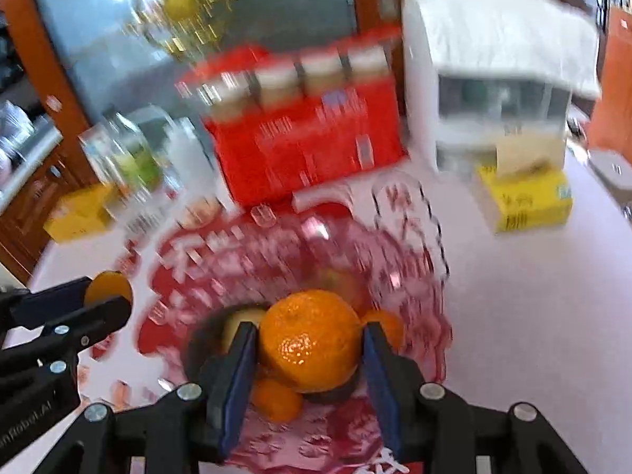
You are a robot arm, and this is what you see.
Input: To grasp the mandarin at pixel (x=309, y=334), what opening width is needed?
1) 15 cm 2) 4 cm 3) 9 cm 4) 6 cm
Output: 2)
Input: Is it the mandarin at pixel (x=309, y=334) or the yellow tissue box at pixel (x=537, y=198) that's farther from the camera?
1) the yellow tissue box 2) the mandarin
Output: 1)
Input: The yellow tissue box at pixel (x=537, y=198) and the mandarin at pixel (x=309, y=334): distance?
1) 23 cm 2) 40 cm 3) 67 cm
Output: 2)
